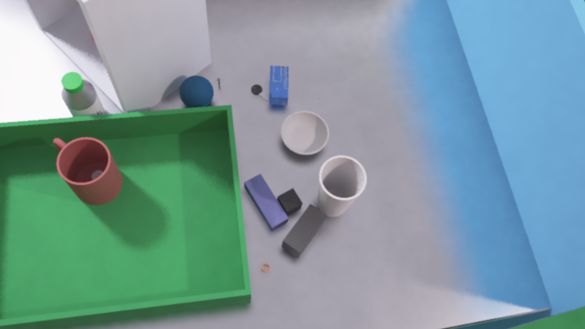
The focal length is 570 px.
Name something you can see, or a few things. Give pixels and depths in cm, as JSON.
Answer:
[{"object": "block", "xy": [303, 231], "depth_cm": 87.9}, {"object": "cube", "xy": [289, 202], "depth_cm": 90.4}, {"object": "mug", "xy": [83, 167], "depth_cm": 92.0}, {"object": "box", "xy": [278, 85], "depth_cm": 98.8}]

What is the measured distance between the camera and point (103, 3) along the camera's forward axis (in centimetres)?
70.7

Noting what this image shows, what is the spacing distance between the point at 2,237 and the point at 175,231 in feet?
0.83

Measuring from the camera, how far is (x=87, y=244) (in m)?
0.88

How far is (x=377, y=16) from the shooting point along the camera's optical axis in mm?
1094

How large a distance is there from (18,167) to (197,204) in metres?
0.29

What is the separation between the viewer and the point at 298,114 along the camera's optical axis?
0.98m

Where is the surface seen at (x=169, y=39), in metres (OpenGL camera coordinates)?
(-0.186, 0.189, -0.872)

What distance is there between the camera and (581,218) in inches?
31.31

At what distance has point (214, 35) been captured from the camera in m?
1.05

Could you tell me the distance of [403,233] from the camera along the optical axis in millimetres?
929

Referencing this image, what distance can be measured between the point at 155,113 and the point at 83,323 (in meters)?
0.33

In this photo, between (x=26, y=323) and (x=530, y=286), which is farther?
(x=530, y=286)

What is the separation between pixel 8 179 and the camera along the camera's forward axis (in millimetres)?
910

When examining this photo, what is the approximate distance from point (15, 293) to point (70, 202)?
0.499 feet

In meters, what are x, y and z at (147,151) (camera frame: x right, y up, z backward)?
(-0.237, 0.021, -0.947)
